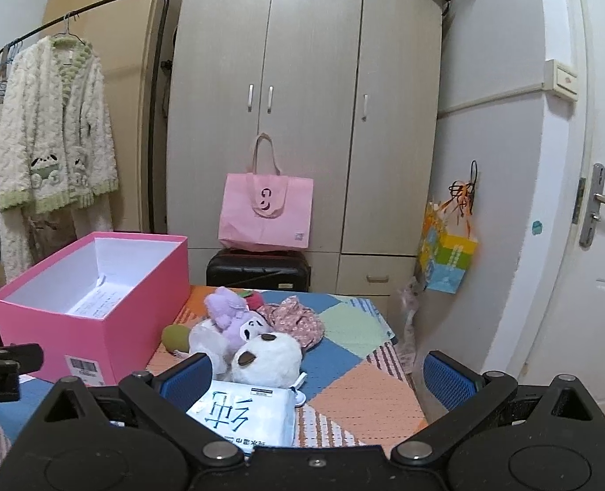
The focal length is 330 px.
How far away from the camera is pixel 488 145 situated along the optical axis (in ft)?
2.837

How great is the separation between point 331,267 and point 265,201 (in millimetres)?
408

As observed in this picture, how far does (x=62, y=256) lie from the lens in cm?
43.9

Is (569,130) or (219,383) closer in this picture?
(219,383)

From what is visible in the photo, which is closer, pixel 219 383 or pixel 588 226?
pixel 219 383

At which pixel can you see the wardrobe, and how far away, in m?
[304,120], 1.174 m

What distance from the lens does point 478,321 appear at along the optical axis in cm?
85.3

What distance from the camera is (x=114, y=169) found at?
115.2cm

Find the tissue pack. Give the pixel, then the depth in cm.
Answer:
(245,416), 28.3 cm

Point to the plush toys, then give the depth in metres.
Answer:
[251, 346], 0.343 metres

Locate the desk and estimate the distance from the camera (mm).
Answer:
(366, 394), 362 mm

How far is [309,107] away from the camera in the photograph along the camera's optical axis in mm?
1161

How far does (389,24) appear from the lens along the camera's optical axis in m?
1.071

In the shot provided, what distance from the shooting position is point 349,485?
1.74 inches

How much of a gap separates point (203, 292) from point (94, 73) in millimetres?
1082

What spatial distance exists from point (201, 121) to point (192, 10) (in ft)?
1.613

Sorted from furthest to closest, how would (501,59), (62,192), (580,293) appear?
(62,192) → (501,59) → (580,293)

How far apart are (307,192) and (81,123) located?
928mm

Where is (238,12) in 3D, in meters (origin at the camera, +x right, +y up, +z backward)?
(-0.254, 0.909, -1.021)

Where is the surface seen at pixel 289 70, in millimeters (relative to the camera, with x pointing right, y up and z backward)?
(-52, 660, -1113)

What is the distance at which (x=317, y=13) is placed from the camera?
104.5cm
